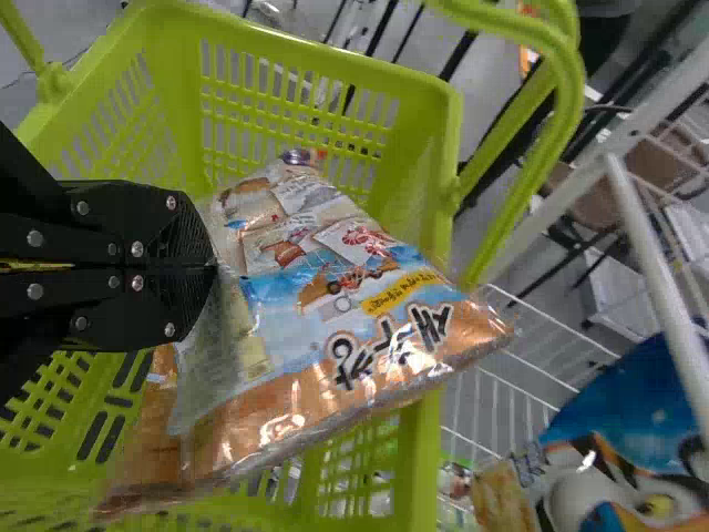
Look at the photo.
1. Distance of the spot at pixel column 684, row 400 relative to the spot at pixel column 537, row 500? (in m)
approx. 0.134 metres
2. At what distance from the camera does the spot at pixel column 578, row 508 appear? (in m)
approx. 0.321 metres
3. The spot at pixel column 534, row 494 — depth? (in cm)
approx. 35.4 centimetres
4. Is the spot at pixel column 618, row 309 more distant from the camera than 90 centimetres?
yes
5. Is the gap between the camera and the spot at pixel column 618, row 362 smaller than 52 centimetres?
yes
